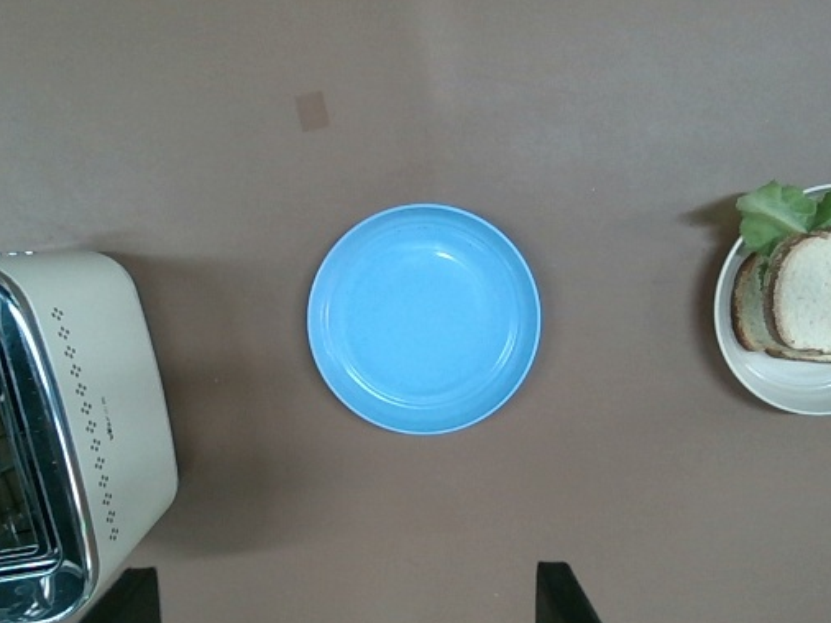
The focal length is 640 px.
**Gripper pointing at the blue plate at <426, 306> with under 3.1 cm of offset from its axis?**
No.

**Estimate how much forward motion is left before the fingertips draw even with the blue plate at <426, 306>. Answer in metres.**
Roughly 0.398 m.

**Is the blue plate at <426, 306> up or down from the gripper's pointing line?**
Up.

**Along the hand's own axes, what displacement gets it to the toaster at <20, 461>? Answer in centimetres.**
Left 22.7 cm; down 3.7 cm; forward 23.4 cm.

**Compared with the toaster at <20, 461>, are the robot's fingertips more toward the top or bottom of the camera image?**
Bottom.

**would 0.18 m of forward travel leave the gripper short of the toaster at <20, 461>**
Yes.

